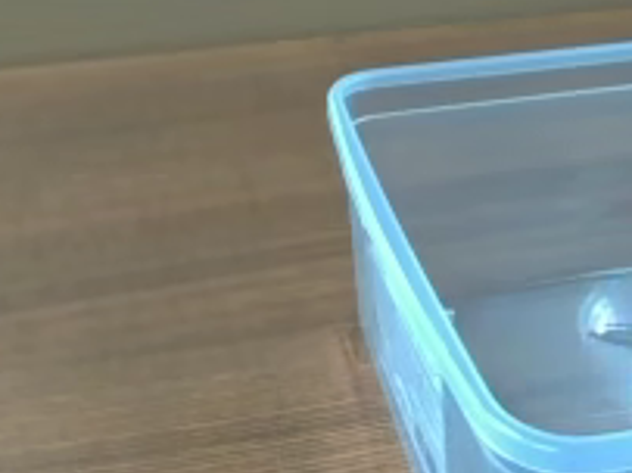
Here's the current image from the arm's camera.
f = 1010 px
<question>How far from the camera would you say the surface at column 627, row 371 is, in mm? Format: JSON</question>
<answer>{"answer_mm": 366}</answer>
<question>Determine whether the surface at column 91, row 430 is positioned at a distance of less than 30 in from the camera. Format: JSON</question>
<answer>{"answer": true}</answer>
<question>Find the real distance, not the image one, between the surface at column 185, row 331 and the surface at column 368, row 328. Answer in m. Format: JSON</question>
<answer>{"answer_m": 0.073}</answer>
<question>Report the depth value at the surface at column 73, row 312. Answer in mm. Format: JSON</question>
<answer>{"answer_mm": 402}</answer>
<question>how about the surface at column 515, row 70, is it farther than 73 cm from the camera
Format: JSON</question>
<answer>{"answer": false}</answer>
